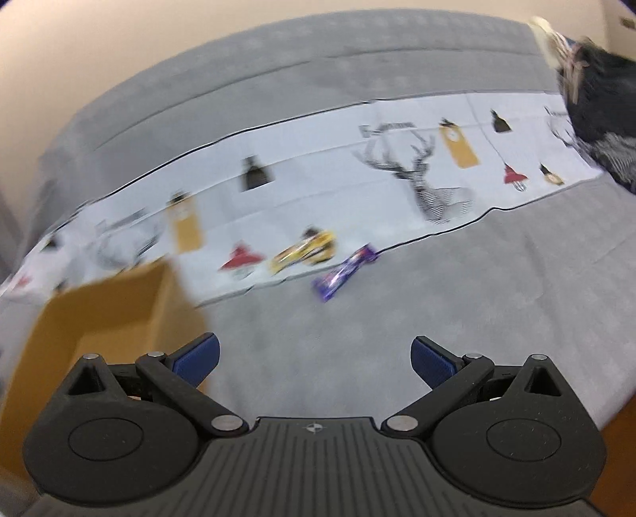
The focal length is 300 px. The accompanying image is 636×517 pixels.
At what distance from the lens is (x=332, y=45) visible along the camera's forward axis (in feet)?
1.71

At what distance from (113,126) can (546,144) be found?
1.07m

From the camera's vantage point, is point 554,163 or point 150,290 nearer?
point 150,290

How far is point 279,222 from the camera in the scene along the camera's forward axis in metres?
0.54

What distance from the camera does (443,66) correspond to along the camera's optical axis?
55.2 cm

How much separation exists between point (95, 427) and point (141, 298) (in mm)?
420

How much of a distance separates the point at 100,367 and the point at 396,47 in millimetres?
755

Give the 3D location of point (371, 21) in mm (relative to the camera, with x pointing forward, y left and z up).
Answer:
(511, -128, 570)

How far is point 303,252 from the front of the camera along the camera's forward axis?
1.659 ft

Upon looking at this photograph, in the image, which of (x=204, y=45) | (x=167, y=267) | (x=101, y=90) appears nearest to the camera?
(x=167, y=267)

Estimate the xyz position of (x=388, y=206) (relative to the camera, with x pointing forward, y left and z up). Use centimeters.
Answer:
(52.6, -13.1, 11.0)

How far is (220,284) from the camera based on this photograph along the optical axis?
1.636ft

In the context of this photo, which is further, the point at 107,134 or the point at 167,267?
the point at 107,134

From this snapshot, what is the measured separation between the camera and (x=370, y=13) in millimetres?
504

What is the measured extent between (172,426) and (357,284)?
1.310ft

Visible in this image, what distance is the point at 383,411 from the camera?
28.3 cm

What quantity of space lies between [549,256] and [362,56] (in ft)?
1.81

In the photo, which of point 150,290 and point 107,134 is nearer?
point 150,290

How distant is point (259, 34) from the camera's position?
50.1 cm

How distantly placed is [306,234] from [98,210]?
18.63 inches

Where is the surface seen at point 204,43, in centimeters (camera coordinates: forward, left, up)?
(49.5, 25.2, 50.3)

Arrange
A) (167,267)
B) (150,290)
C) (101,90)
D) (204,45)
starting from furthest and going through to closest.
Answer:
(101,90), (204,45), (150,290), (167,267)

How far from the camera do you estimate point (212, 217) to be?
21.39 inches
